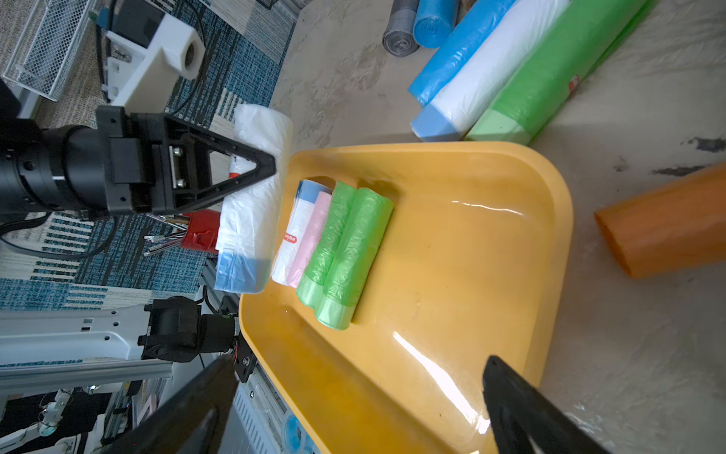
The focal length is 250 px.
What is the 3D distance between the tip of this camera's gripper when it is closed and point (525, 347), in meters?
0.162

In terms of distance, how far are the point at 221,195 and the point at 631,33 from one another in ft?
1.101

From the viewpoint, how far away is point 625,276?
0.543 feet

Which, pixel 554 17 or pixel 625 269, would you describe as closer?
pixel 625 269

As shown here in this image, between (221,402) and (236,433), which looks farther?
(236,433)

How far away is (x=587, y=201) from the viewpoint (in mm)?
188

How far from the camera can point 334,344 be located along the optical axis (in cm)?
32.2

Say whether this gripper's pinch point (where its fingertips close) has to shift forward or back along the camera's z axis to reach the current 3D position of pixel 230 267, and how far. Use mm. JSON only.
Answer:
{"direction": "forward", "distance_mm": 112}

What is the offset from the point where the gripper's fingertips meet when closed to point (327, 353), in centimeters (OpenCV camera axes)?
(-4.0, 10.0, 22.6)

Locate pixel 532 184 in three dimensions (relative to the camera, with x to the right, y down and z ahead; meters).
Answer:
(0.116, -0.025, 0.168)

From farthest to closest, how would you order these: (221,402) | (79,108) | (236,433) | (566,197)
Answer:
(79,108), (236,433), (566,197), (221,402)

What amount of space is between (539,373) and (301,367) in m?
0.246

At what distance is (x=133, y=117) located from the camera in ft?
0.557

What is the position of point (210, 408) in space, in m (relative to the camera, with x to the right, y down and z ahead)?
(-0.047, 0.054, 0.080)

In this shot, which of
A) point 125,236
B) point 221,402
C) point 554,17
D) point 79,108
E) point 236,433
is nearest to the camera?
point 221,402

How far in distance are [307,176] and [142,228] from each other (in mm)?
536

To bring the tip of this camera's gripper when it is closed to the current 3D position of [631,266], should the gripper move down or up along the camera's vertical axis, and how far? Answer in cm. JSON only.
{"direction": "up", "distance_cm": 3.0}

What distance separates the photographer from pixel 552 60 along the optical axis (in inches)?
7.58

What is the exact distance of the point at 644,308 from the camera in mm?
157

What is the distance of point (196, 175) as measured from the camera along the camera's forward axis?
0.634 ft

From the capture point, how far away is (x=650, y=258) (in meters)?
0.136

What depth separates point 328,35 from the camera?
0.558 meters

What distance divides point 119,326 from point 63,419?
3.662 feet

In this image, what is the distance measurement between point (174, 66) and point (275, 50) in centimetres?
68.4

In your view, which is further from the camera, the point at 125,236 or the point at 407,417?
the point at 125,236

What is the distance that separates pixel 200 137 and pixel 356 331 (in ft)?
0.792

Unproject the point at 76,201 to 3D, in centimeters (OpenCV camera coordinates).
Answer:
(-20.0, -1.6, 17.9)
